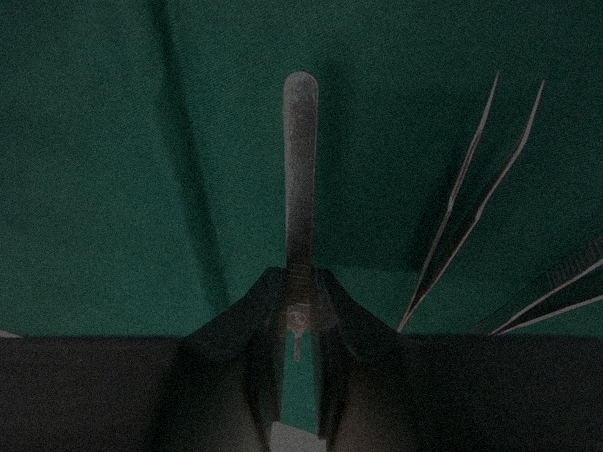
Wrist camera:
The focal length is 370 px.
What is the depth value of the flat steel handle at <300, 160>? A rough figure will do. Looks like 11 cm.
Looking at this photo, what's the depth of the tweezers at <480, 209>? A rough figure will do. 12 cm or so.
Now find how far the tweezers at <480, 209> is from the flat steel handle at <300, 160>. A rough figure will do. It comes to 6 cm.
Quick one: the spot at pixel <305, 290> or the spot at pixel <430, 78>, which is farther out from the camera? the spot at pixel <305, 290>
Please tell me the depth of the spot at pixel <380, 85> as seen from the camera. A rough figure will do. 10 cm from the camera.
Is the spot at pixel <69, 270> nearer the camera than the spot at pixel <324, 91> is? no
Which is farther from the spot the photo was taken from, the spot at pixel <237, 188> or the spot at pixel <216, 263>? The spot at pixel <216, 263> is the more distant one.
